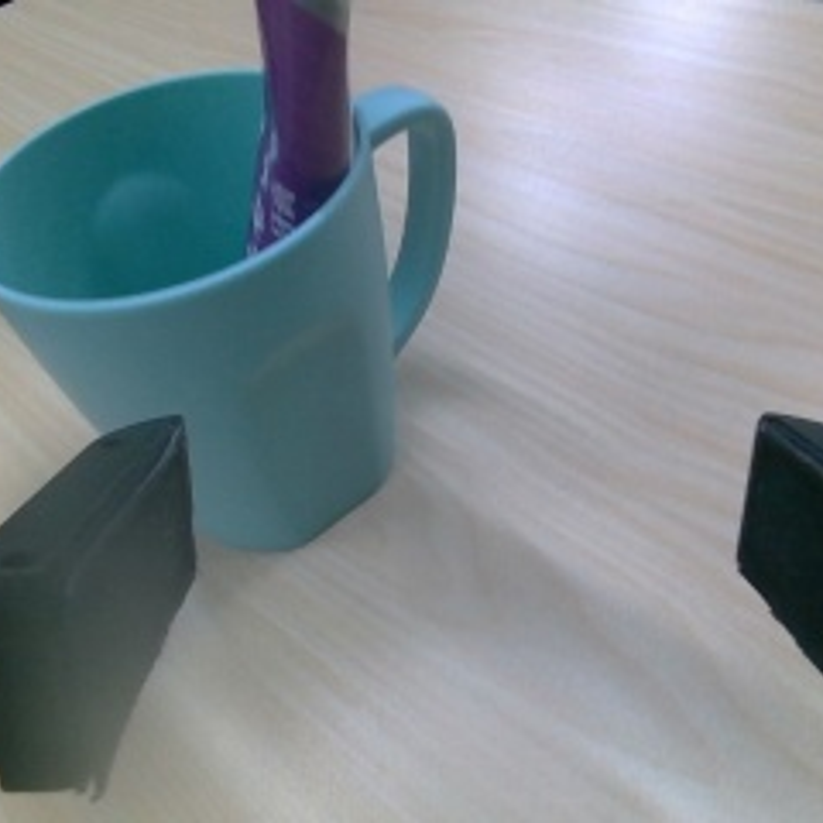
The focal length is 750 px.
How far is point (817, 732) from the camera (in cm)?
16.3
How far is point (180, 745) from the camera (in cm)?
18.0
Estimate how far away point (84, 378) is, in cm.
14.7
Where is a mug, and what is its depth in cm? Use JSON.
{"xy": [204, 344], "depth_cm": 13.7}
